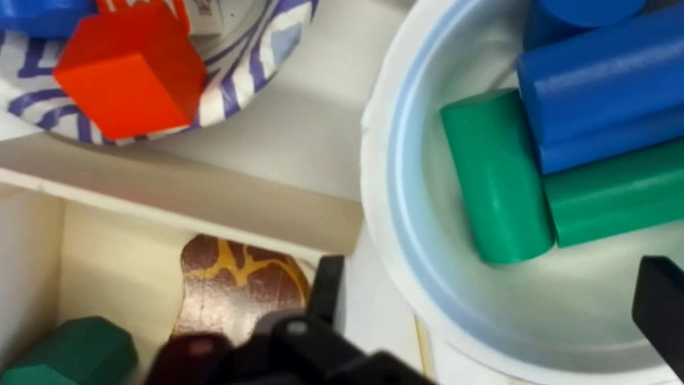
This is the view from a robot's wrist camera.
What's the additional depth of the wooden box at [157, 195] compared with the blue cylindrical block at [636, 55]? 2.7 cm
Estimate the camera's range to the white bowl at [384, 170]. 16.9 cm
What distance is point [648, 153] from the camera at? 18.5 cm
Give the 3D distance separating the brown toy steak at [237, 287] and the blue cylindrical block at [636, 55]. 17.7 cm
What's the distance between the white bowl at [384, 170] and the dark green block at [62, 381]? 16.1 cm
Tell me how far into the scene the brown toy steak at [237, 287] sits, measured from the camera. 23.7 cm
